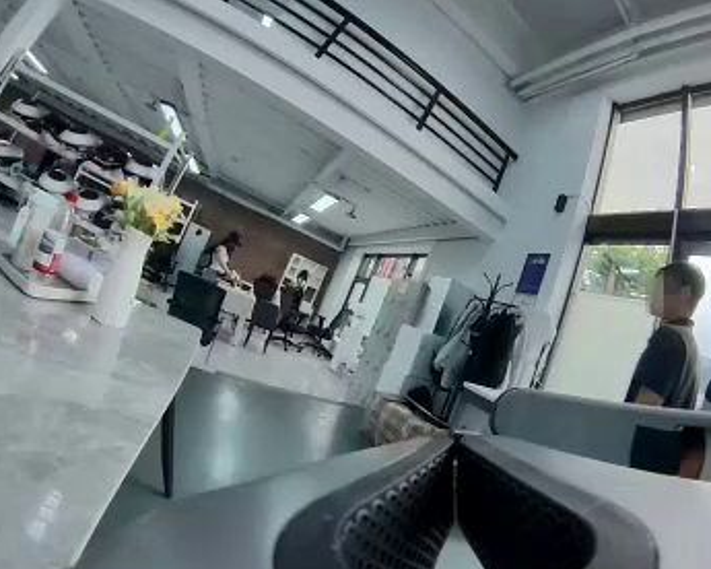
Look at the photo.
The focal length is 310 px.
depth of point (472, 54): 3.6 metres.
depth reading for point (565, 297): 2.6 metres.
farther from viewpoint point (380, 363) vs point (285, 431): Point (380, 363).
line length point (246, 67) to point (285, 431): 3.1 metres.
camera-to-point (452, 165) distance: 3.2 metres.
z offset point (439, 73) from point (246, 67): 1.0 metres.
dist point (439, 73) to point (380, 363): 3.9 metres.
